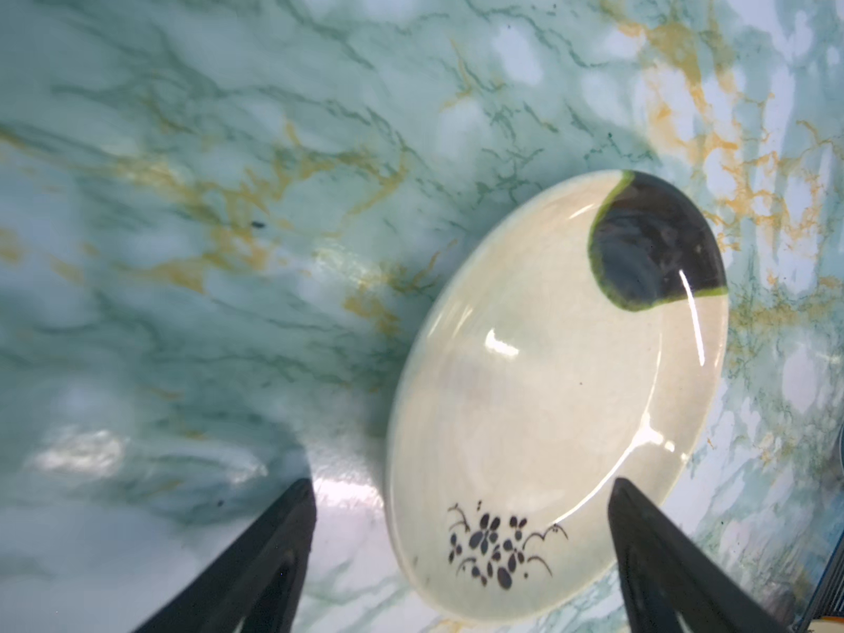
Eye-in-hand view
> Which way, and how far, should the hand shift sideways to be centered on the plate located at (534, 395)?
Right: 2.9 centimetres.
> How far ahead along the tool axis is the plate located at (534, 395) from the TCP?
3.9 centimetres.
